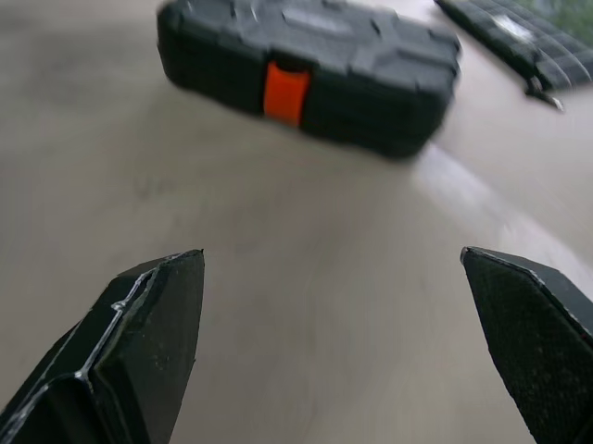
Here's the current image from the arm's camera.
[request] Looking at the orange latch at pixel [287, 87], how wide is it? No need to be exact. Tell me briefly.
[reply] It's about 0.03 metres across.
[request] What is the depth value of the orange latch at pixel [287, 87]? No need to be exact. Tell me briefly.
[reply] It's 0.25 metres away.
